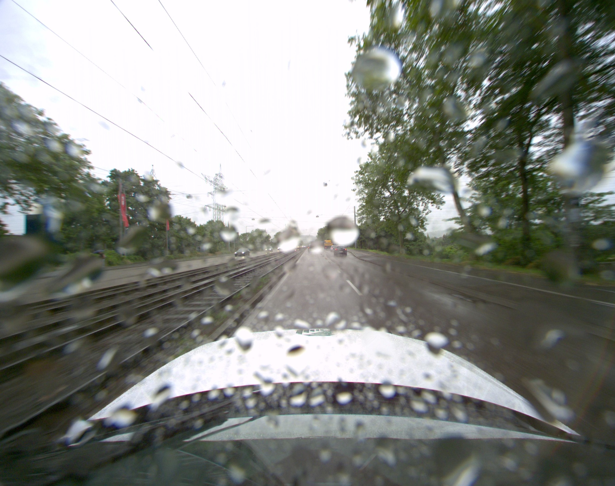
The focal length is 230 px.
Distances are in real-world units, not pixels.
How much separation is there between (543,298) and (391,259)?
607 inches

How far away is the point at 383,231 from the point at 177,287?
27762 mm

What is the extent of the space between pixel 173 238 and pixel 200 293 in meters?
41.0

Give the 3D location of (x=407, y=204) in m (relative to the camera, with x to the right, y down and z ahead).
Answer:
(9.59, -3.62, 22.97)

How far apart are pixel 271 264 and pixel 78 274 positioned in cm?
1484

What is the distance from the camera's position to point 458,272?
10446 mm

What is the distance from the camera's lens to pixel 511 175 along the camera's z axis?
19119 mm

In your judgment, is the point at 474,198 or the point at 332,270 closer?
the point at 332,270

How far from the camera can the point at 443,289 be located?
25.5 ft

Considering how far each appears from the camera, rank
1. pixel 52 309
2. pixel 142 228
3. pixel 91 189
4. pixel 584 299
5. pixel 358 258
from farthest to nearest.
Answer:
pixel 142 228
pixel 358 258
pixel 91 189
pixel 52 309
pixel 584 299

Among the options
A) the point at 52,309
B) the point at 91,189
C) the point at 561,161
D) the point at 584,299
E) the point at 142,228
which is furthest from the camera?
the point at 142,228

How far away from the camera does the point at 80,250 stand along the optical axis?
28.4 meters

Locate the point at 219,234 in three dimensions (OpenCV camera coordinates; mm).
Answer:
(-28378, -2092, 70641)

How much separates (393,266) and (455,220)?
85.4ft

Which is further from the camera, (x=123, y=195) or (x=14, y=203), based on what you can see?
(x=123, y=195)

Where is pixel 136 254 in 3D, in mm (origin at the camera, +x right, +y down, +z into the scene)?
(-27373, 2063, 35898)

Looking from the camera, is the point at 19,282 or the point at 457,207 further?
the point at 19,282

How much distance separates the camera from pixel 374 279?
10.4 metres

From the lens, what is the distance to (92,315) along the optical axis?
5896 mm

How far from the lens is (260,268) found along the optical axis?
17828mm

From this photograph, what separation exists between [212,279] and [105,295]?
4753 mm

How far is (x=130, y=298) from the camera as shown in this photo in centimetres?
856

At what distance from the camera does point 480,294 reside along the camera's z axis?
254 inches
